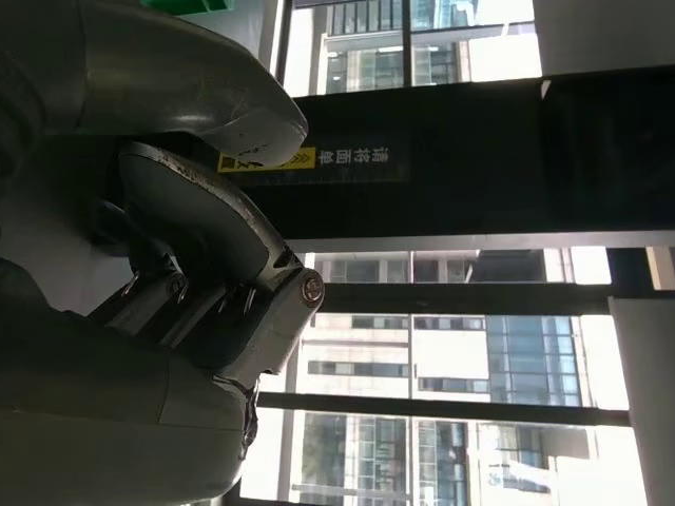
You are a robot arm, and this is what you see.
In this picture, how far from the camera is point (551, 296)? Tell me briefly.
Depth: 2.42 metres.
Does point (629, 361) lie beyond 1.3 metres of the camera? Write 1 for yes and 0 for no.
1
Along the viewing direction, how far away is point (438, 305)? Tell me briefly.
Around 2.48 metres.
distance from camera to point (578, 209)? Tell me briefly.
Somewhere near 0.34 metres.
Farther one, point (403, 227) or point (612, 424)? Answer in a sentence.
Point (612, 424) is deeper.
